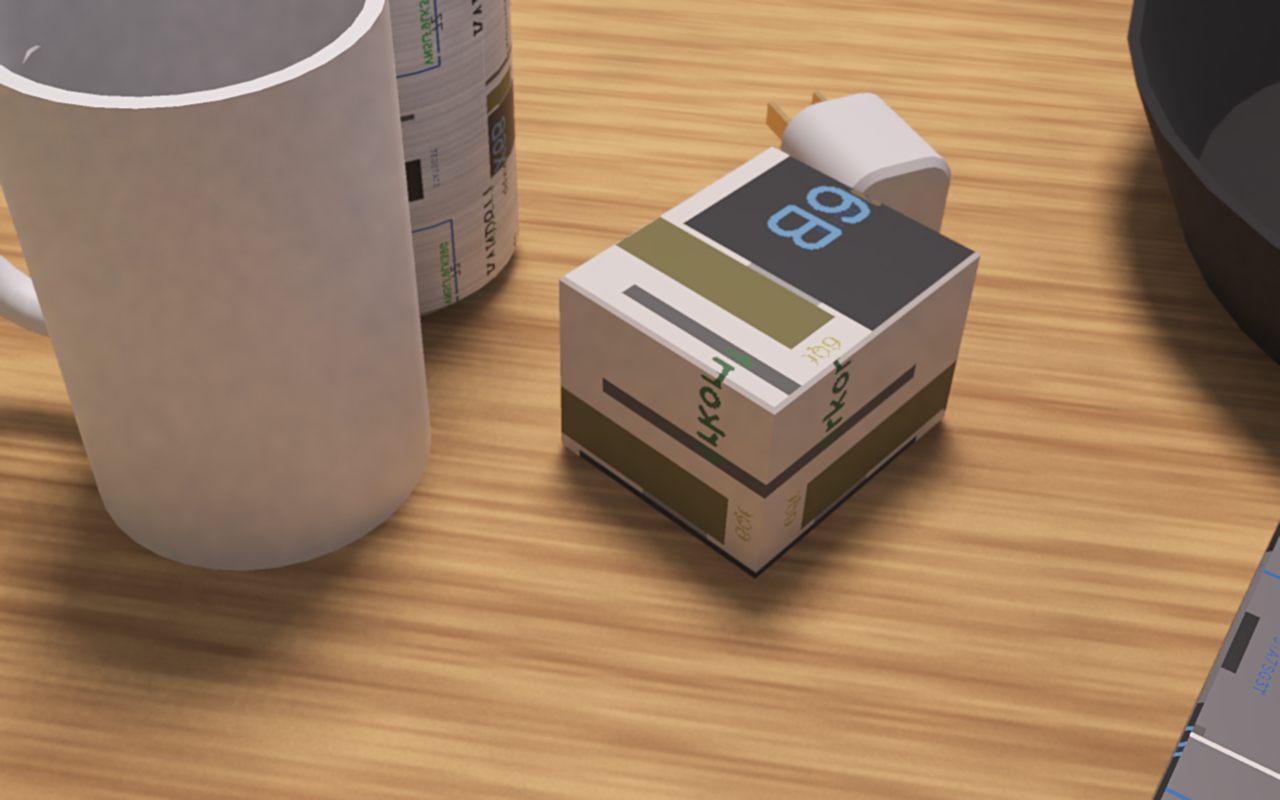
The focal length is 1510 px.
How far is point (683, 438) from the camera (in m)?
0.29
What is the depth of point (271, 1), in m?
0.28
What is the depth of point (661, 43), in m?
0.44
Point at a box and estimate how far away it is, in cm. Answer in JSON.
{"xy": [761, 353], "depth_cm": 27.4}
